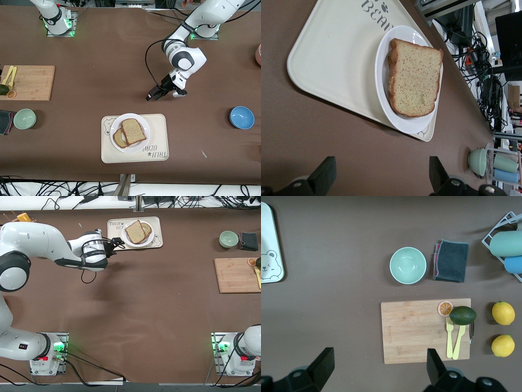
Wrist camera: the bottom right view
the cutting board near 420,330 depth ... 587 millimetres
gripper lateral delta to the cutting board near 420,330 ... Right by 118 millimetres
